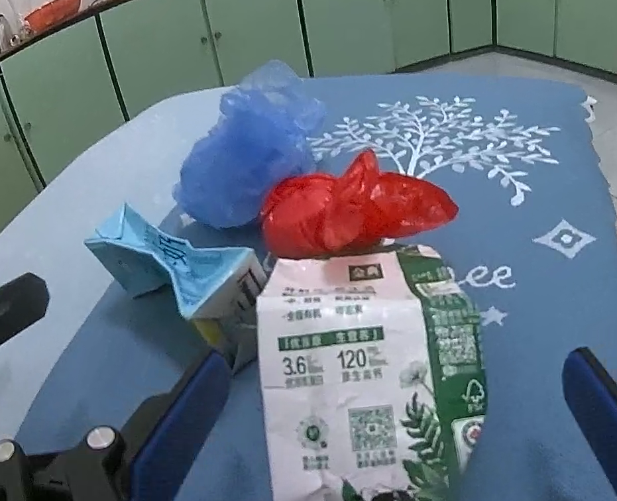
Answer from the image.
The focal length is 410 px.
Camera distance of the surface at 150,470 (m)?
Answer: 0.073 m
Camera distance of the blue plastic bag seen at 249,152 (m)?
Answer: 0.202 m
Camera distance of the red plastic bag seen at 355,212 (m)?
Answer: 0.164 m
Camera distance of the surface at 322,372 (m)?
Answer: 0.121 m
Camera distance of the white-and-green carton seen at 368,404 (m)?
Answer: 0.113 m
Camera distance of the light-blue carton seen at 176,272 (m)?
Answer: 0.160 m
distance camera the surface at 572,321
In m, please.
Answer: 0.144 m
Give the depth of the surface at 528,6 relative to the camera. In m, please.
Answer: 1.829 m
